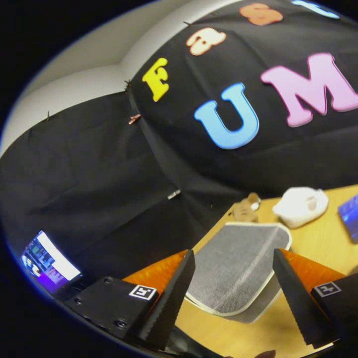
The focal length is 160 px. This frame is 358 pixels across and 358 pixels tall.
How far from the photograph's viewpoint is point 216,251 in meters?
0.370

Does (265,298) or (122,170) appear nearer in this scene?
(265,298)

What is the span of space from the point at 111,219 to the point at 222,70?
1.124m

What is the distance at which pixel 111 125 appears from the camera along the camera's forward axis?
44.17 inches

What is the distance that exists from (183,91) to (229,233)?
867 mm

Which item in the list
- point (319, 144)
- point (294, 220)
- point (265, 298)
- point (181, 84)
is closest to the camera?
point (265, 298)

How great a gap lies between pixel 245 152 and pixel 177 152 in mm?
505

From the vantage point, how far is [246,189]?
0.876 m

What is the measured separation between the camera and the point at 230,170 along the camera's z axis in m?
0.884

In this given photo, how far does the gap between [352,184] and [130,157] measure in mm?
1312

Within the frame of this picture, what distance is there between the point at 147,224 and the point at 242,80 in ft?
3.521

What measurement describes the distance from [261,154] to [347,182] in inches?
17.66

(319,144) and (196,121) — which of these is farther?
(196,121)

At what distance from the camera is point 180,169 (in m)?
1.153

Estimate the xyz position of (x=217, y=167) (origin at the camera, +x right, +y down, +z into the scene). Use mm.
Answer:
(222, -80, 943)

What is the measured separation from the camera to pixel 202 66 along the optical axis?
664mm

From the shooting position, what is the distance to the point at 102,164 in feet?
3.356

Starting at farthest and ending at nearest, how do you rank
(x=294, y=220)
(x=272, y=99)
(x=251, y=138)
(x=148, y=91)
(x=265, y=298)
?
(x=148, y=91) > (x=251, y=138) > (x=272, y=99) > (x=294, y=220) > (x=265, y=298)

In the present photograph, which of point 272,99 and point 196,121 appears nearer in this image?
point 272,99

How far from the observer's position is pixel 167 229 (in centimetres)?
107.2

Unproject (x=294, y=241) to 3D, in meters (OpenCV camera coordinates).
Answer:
(0.347, 0.232, 0.382)

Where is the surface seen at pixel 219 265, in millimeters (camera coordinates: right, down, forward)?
(75, 222, 311)

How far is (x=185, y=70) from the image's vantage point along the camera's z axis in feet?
2.430
